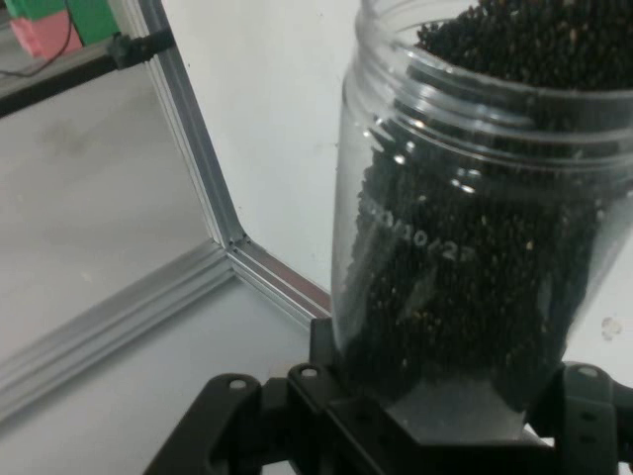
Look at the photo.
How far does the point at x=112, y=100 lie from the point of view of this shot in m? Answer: 2.03 meters.
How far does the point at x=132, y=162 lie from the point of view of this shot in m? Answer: 1.61 meters.
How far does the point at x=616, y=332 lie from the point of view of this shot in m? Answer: 0.37 meters.
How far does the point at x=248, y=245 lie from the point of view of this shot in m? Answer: 1.06 meters.
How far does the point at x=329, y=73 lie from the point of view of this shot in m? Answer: 0.47 meters.
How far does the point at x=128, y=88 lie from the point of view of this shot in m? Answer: 2.11 meters.
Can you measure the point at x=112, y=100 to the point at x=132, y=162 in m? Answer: 0.53 meters.
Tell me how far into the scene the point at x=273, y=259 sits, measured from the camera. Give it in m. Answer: 1.02 meters.
